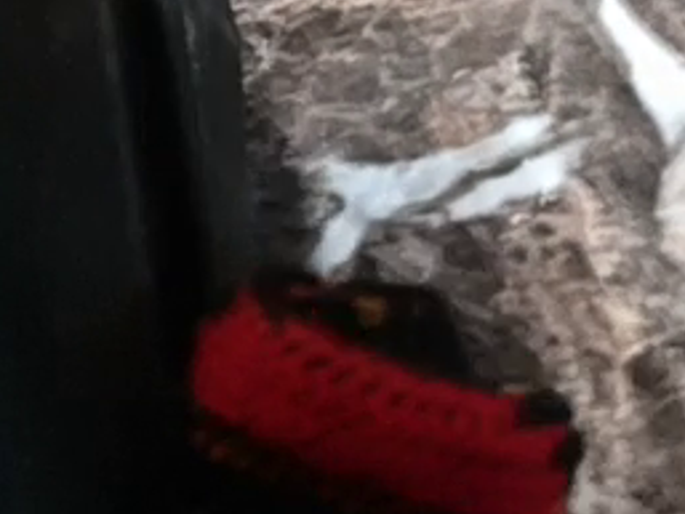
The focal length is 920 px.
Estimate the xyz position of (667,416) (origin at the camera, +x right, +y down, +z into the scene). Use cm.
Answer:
(3.6, 1.7, 9.7)

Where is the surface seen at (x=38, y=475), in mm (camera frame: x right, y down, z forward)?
(-14, 10, 39)

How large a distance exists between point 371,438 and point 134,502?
1.4 cm

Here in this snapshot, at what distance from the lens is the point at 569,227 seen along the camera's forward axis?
0.10 metres

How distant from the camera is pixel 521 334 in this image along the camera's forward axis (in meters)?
0.11

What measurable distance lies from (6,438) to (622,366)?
77mm

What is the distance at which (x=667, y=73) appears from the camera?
0.10m

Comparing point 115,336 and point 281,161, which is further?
point 281,161

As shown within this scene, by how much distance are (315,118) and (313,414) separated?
7.6 centimetres

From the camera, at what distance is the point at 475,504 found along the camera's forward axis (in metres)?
0.05

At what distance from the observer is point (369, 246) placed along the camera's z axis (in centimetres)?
11.6

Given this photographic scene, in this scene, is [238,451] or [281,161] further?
[281,161]

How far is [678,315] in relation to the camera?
0.10 metres

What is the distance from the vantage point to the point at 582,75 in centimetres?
10.4

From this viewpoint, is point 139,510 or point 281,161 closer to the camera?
point 139,510

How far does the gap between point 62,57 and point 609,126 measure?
0.252 ft

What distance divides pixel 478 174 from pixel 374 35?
0.02 m

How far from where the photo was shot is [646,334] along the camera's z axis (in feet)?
0.32

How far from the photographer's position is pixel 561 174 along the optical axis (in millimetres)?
104

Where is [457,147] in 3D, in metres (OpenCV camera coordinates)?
(0.014, -0.013, 0.111)
